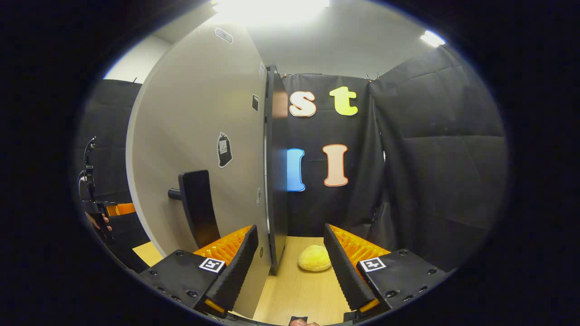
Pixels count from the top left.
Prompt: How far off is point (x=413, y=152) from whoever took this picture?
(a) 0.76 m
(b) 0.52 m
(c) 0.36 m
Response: b

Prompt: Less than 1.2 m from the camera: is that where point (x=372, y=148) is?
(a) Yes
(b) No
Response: a

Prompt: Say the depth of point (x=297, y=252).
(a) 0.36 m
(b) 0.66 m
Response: b

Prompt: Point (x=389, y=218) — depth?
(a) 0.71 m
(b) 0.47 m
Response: a

